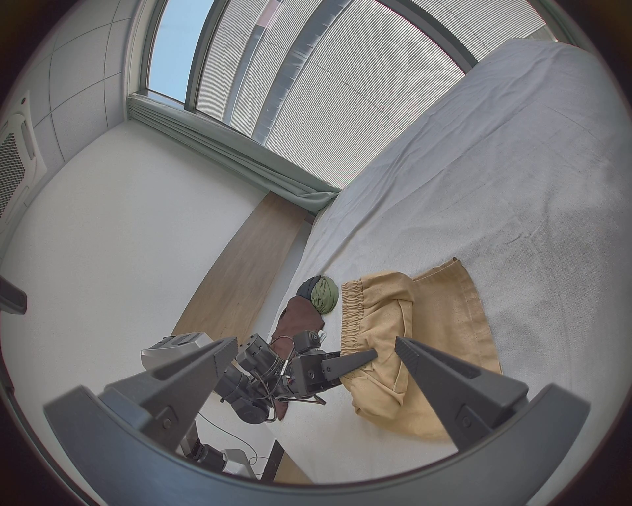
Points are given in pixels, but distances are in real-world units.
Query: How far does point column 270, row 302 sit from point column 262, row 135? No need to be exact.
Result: 1.25 m.
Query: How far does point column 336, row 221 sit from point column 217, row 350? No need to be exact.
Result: 0.93 m.
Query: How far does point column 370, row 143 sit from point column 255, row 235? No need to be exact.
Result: 1.03 m.
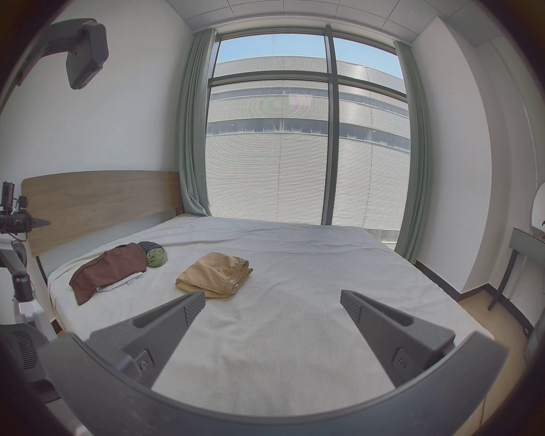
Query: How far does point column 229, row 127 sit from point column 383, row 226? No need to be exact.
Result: 2.04 m.
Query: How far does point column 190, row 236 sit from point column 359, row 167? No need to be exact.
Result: 1.66 m.
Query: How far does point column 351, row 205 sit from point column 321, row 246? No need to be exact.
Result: 0.80 m.
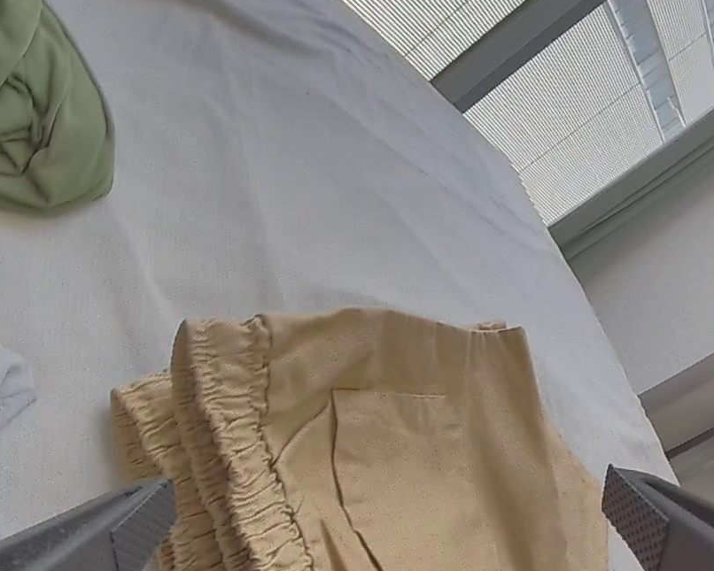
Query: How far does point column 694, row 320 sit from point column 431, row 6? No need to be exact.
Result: 1.68 m.
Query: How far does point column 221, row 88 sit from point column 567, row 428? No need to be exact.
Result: 0.52 m.
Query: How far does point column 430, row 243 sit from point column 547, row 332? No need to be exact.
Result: 0.30 m.
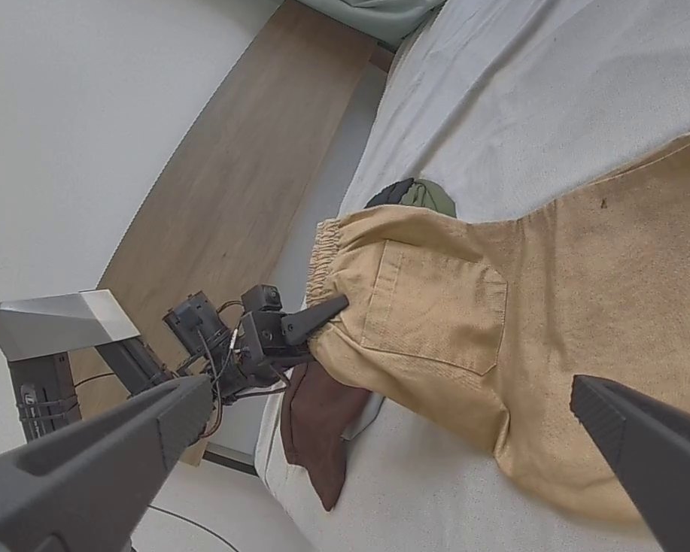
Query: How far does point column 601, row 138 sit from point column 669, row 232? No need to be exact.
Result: 0.13 m.
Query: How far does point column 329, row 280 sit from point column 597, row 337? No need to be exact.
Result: 0.23 m.
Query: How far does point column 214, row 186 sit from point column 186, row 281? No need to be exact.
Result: 0.27 m.
